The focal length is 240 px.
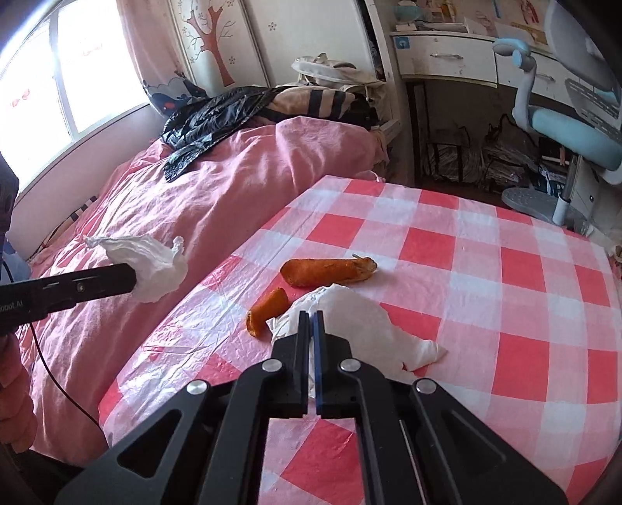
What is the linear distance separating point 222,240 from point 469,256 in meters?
0.301

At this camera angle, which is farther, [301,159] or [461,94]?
[461,94]

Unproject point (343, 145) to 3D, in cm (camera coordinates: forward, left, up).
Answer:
(45.3, -6.7, 24.0)

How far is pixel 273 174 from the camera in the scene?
391mm

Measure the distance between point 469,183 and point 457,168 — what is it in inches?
4.18

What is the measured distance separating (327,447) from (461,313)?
0.147 meters

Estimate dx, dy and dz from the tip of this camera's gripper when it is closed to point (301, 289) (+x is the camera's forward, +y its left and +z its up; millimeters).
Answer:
(104, 10, 9)

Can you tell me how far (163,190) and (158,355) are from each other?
0.374 meters

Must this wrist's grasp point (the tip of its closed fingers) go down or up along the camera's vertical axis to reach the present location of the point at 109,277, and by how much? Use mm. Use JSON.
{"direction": "up", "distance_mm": 27}

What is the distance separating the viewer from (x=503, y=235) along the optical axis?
0.212 meters

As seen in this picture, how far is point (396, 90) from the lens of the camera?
0.707 m

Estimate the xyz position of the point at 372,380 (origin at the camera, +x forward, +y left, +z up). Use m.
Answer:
(0.069, -0.020, -0.039)

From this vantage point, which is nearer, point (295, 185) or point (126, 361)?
point (126, 361)

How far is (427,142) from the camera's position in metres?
1.028

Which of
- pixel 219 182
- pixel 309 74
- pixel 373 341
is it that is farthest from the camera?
pixel 309 74

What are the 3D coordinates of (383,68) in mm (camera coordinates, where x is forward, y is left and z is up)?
(671, -282, 749)

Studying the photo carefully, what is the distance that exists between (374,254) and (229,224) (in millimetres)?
199

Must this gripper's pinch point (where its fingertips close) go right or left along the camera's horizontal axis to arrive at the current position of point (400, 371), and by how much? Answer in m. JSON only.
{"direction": "right", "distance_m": 0.059}

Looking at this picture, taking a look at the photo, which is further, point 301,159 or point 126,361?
point 301,159

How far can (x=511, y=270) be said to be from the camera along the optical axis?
7.06 inches

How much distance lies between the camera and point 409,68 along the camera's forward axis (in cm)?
65.6

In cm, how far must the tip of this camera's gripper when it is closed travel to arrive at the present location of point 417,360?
8.6

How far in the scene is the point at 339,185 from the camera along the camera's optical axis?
0.363 meters

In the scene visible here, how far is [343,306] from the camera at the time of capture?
0.152 m

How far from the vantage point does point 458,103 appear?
96.8 cm

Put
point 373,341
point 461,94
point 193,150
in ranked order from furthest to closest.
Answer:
point 461,94
point 193,150
point 373,341

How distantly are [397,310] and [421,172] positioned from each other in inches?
46.35
